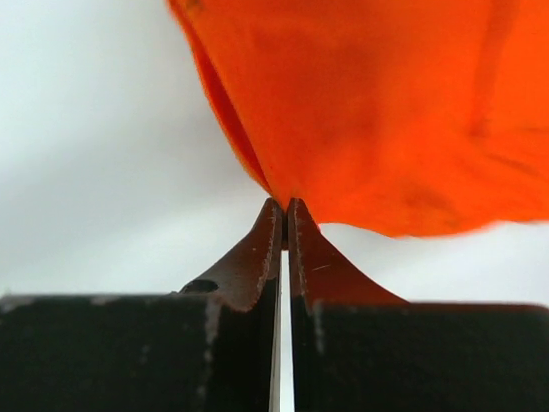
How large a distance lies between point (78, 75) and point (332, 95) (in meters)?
0.131

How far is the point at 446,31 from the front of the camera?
22.5 centimetres

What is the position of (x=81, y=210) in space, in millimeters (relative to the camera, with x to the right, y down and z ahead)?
(-103, 2, 219)

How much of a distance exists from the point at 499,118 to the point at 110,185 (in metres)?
0.240

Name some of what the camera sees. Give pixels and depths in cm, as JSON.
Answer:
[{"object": "cloth", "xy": [401, 90], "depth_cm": 23.6}]

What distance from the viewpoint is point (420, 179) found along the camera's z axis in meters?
0.263

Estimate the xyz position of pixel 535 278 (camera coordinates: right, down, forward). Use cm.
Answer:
(20.5, 5.7, 30.9)

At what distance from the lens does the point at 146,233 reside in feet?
0.758

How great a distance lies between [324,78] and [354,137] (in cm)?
4.0

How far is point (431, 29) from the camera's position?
222 mm

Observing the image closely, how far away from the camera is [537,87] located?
24.8 cm

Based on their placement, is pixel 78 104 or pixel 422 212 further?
pixel 422 212

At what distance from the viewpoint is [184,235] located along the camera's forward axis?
236 mm

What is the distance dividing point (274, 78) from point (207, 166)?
60 millimetres

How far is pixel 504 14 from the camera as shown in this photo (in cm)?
22.5

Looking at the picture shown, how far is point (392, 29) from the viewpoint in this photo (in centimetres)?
21.7
